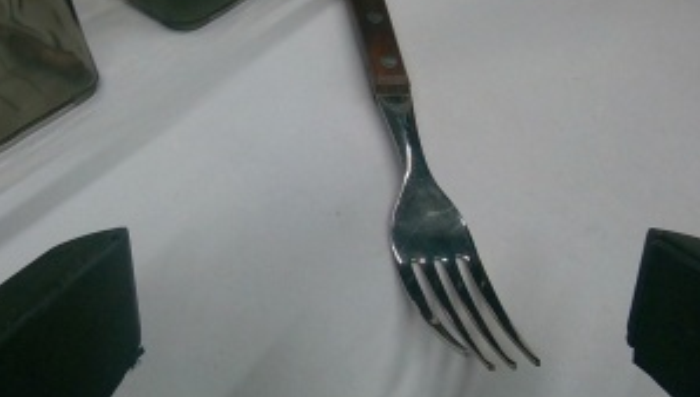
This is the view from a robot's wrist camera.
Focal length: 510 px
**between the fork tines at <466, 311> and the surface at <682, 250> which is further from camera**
The fork tines at <466, 311>.

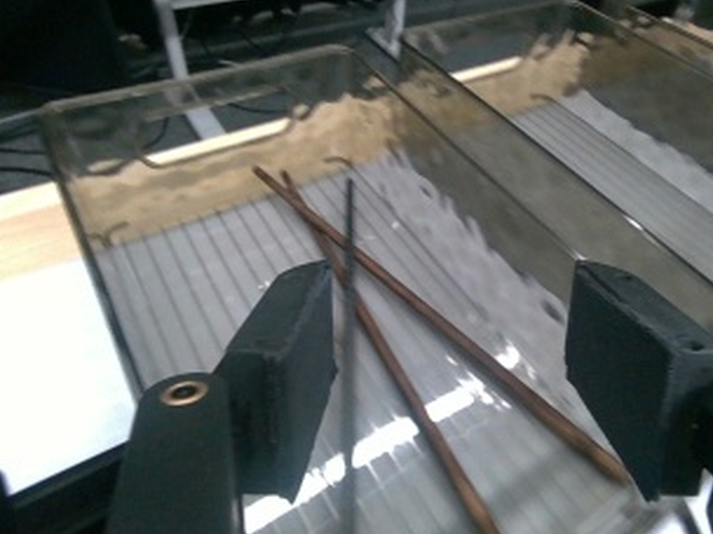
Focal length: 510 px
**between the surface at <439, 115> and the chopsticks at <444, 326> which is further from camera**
The surface at <439, 115>.

